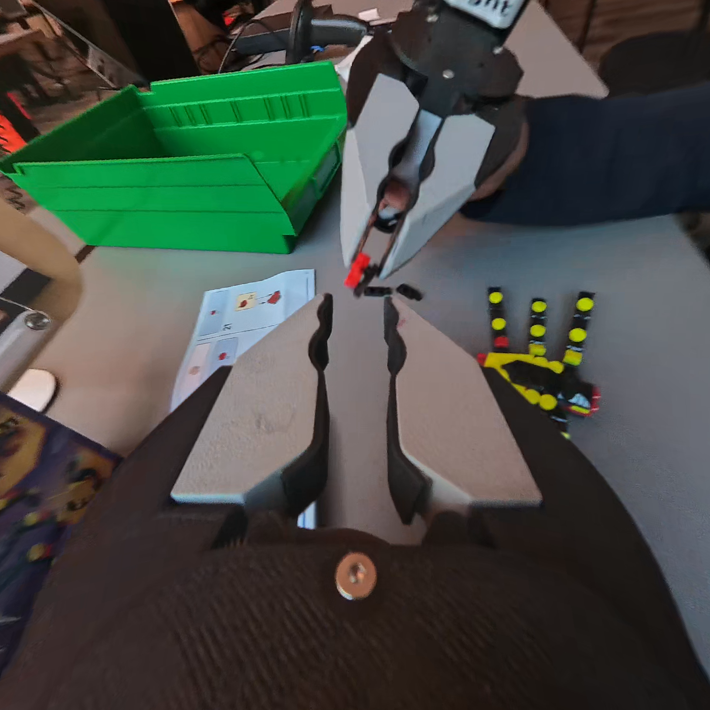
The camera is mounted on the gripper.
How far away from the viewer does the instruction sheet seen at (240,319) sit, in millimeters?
291 millimeters
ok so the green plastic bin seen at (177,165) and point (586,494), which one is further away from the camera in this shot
the green plastic bin seen at (177,165)
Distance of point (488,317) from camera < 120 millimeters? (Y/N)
N
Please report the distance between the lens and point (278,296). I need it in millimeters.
298 millimeters
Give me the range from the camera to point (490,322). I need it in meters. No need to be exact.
0.25 meters
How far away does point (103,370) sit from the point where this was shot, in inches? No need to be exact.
11 inches
